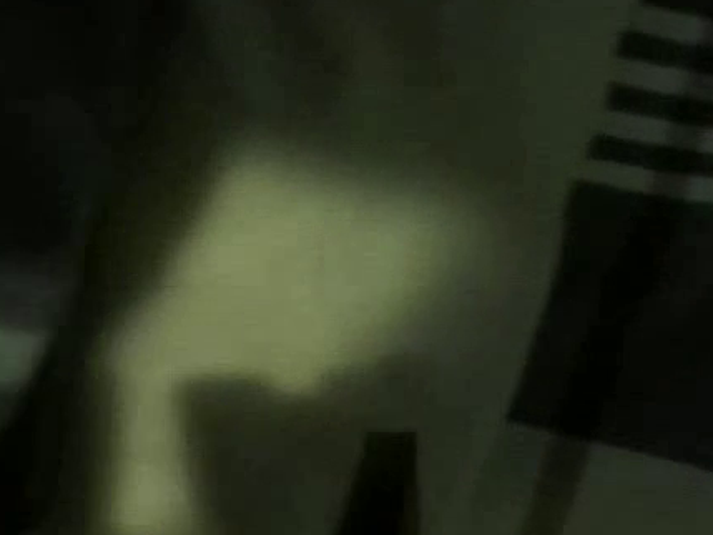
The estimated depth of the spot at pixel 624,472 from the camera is 11 in.
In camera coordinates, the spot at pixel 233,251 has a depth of 8 in.
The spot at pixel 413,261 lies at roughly 8 in from the camera.
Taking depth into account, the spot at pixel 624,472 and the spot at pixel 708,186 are 3 in apart.
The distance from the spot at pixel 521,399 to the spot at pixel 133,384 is 4 in.
